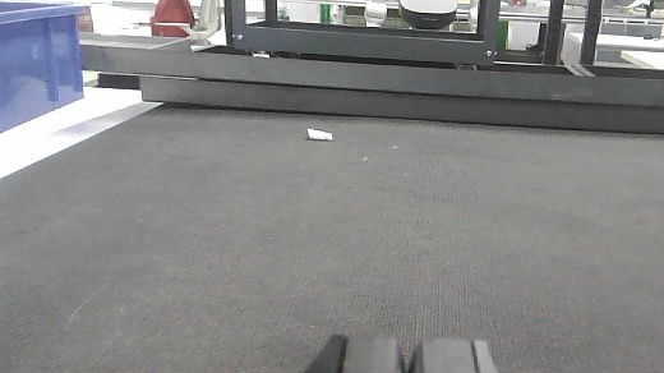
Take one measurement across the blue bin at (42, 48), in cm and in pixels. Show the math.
Real size ~ 14.8 cm
Endpoints: (42, 4), (42, 113)
Size in pixels = 113 - 4 = 109 px
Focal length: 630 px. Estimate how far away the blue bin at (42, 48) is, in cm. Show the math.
Distance = focal length * real size / size in pixels = 630 * 14.8 / 109 = 85.5 cm
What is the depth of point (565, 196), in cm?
67.3
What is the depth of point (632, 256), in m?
0.534
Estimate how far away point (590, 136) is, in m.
0.932
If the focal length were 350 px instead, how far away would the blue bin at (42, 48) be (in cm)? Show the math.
Distance = focal length * real size / size in pixels = 350 * 14.8 / 109 = 47.5 cm
